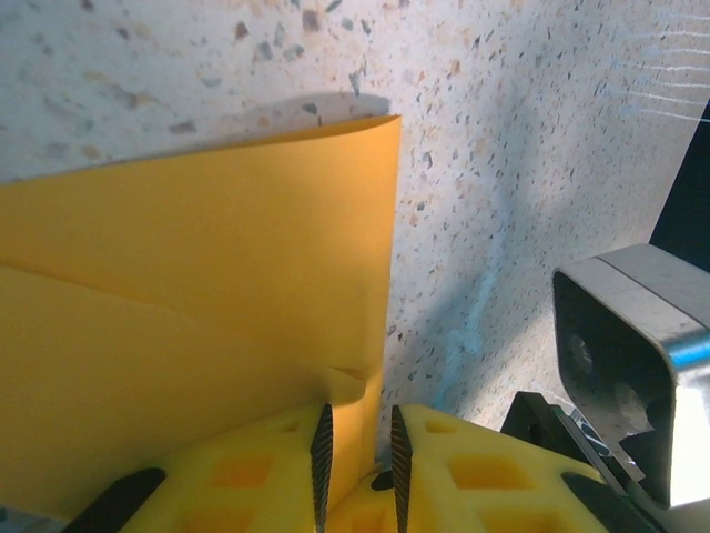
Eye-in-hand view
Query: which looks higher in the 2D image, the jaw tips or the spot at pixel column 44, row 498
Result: In the 2D image, the jaw tips appear higher than the spot at pixel column 44, row 498.
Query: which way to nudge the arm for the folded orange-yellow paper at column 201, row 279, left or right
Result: Compared with the jaws, the folded orange-yellow paper at column 201, row 279 is off to the left.
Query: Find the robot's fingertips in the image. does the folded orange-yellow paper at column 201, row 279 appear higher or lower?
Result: The folded orange-yellow paper at column 201, row 279 is higher in the image.
